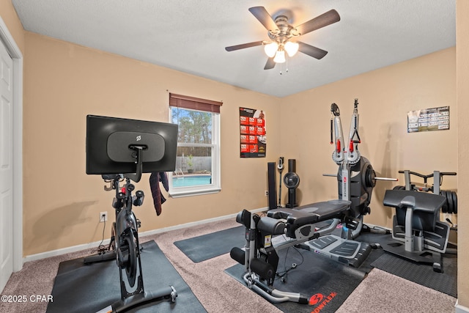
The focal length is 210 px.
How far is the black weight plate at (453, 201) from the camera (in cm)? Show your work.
Edges: (453, 191), (453, 213)
Physical span ≈ 26.2 cm
Span in pixels = 213 − 191 = 22 px
Distance from the camera = focal length × physical span / span in pixels = 210 × 26.2 / 22 = 250.1 cm
